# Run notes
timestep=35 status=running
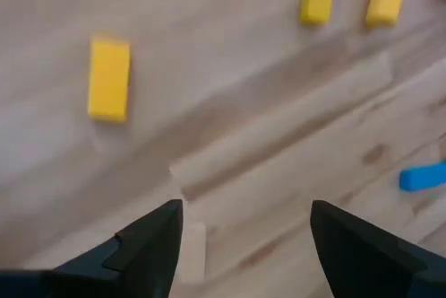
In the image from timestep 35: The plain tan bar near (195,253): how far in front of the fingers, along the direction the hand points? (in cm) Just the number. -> 15.7
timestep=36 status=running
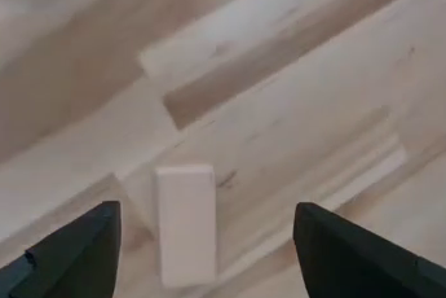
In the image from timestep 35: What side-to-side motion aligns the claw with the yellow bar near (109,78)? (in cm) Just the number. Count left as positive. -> +10.6
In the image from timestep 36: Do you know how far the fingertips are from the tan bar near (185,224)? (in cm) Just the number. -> 11.8
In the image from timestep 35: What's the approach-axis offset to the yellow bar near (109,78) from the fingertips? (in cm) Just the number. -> 14.9
